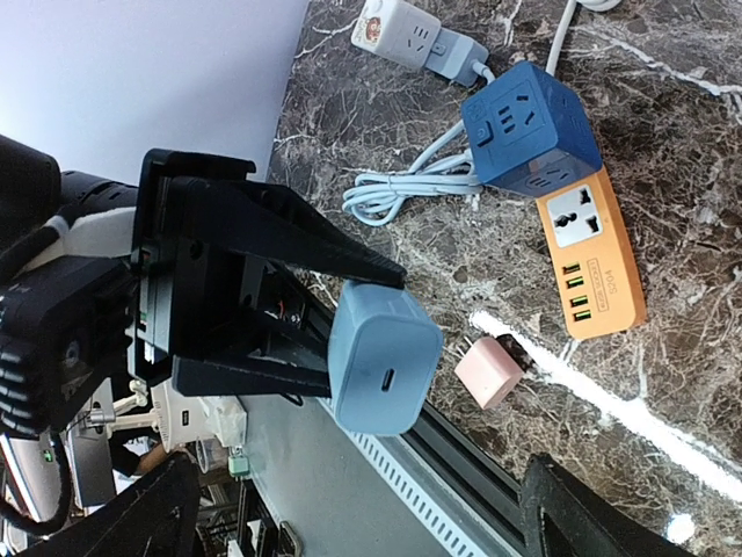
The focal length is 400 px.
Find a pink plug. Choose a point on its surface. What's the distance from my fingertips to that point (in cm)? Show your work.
Where the fingertips would meet: at (361, 481), depth ≈ 9.4 cm
Pink plug: at (488, 371), depth ≈ 28.8 cm
Forward = object depth − fingertip depth = 28.8 − 9.4 = 19.4 cm
Right of the fingertips ≈ 9.8 cm
Down from the fingertips ≈ 1.9 cm
Distance = √(forward² + right² + down²) = √(19.4² + 9.8² + 1.9²) = 21.8 cm
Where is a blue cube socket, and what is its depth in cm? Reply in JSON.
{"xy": [531, 139], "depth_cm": 19.0}
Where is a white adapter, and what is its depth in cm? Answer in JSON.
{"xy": [392, 29], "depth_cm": 30.1}
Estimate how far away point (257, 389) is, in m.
0.15
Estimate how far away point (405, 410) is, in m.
0.12
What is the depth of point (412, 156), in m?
0.40
